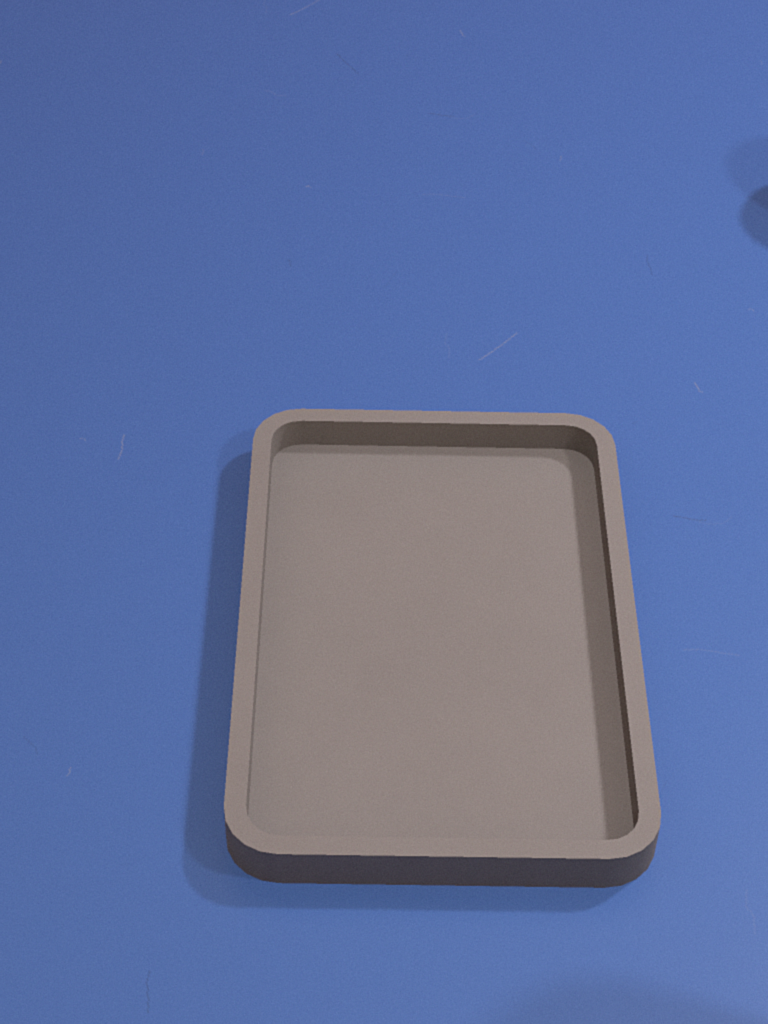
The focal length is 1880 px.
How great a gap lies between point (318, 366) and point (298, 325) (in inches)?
1.01

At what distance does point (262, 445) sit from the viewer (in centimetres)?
65.0

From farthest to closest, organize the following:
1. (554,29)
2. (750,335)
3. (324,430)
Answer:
(554,29)
(750,335)
(324,430)

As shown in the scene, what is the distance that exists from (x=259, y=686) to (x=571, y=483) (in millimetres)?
141

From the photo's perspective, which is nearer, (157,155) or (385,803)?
(385,803)

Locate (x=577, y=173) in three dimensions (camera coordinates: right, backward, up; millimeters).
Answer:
(82, -797, 144)

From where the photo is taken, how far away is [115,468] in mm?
662

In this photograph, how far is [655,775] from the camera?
0.55 meters

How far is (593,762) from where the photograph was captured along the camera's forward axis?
1.866 feet

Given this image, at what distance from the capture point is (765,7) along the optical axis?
0.90m

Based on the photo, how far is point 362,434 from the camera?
26.16 inches

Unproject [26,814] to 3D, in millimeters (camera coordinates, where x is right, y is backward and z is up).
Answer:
(-106, -555, -89)

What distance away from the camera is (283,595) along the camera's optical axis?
2.020 ft

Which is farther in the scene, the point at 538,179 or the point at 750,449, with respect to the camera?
the point at 538,179

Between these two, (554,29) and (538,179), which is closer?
(538,179)

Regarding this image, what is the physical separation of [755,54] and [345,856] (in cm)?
49.4

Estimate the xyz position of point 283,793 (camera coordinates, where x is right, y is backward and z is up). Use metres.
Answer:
(-0.030, -0.558, -0.084)

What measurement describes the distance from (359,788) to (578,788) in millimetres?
66

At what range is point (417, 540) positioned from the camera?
2.083ft

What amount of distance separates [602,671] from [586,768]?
0.129 feet

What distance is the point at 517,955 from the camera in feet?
1.72

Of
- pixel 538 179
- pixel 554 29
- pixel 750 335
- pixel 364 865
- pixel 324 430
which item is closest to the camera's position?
pixel 364 865

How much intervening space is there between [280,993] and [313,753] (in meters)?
0.08
